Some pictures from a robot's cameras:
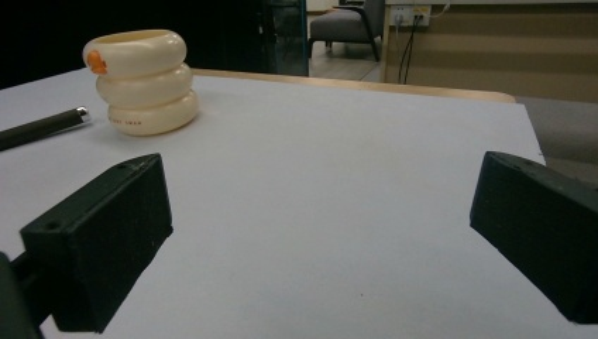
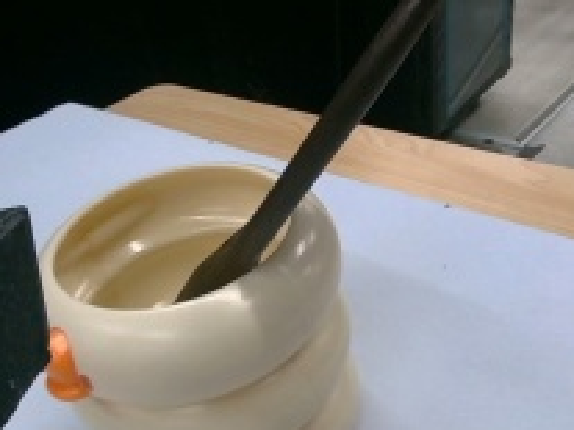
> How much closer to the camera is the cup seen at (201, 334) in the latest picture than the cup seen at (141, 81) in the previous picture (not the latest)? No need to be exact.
15 centimetres
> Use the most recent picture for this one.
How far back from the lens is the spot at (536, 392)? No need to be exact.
24 centimetres
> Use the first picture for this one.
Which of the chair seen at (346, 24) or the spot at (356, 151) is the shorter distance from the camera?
the spot at (356, 151)
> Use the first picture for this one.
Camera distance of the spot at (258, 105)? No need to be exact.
41 centimetres
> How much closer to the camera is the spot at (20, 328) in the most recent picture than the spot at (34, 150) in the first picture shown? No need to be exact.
25 centimetres
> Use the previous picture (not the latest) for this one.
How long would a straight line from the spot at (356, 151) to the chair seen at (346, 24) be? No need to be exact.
326 centimetres
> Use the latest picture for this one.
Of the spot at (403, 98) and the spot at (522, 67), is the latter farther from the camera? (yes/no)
yes
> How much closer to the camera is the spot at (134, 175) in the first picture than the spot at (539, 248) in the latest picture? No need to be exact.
24 centimetres
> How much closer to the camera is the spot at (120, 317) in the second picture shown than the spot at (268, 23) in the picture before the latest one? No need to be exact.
141 centimetres
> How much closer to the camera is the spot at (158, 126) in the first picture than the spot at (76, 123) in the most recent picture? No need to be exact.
19 centimetres
